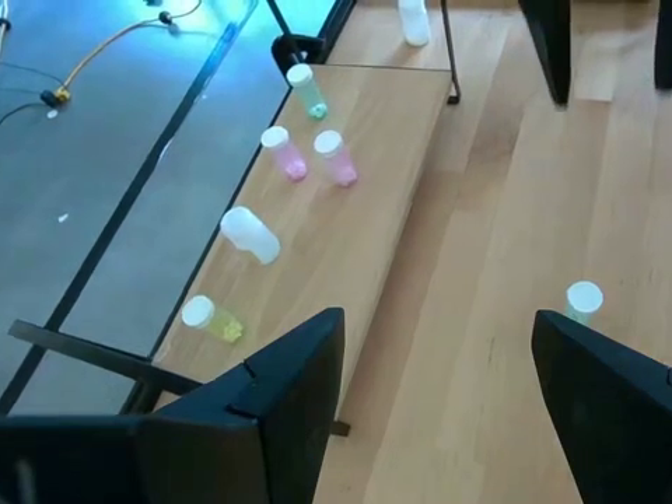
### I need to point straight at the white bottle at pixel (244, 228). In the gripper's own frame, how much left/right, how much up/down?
Left: 15.2 centimetres, down: 6.2 centimetres

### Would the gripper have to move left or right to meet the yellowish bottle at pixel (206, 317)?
Left

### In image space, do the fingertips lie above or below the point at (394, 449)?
Above

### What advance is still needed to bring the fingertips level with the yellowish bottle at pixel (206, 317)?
23.9 centimetres

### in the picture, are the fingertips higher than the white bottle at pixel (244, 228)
No

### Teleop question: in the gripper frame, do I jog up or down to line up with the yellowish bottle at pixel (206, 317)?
Down

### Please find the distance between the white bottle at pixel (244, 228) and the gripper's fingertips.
33.9 centimetres

